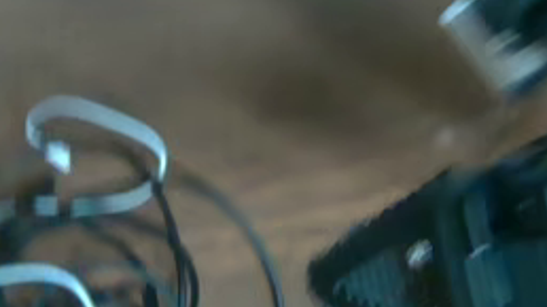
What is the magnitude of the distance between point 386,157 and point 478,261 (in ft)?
0.991

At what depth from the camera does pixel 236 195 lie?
0.454 meters

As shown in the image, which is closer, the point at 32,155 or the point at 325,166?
the point at 32,155

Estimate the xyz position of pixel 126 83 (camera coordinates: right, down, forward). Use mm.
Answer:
(-98, -47, 460)

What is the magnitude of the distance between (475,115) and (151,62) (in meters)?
0.252

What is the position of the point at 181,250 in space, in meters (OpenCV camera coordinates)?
(-0.057, 0.060, 0.430)

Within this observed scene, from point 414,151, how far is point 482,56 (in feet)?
0.924

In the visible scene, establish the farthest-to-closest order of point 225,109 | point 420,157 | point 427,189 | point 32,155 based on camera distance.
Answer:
point 420,157 → point 225,109 → point 32,155 → point 427,189

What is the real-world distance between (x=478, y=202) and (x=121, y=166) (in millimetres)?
284

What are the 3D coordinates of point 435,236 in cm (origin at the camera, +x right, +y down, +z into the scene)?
(4.7, 2.4, 19.8)

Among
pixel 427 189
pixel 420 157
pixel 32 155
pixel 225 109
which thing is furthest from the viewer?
pixel 420 157

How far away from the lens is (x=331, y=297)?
0.817 ft

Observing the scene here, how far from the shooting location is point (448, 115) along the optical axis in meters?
0.528

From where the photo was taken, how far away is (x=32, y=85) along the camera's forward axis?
0.441m

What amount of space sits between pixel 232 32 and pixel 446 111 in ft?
0.574

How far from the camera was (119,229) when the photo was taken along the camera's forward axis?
1.390 ft

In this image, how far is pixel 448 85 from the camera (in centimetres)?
53.8

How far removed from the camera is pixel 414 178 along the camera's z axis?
1.633 feet

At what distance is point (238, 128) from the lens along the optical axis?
47.3 cm

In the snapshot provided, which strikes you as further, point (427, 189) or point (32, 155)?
point (32, 155)

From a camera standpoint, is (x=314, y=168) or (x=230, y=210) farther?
(x=314, y=168)

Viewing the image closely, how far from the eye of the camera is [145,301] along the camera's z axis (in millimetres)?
413

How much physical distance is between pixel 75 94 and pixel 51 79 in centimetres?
1.8
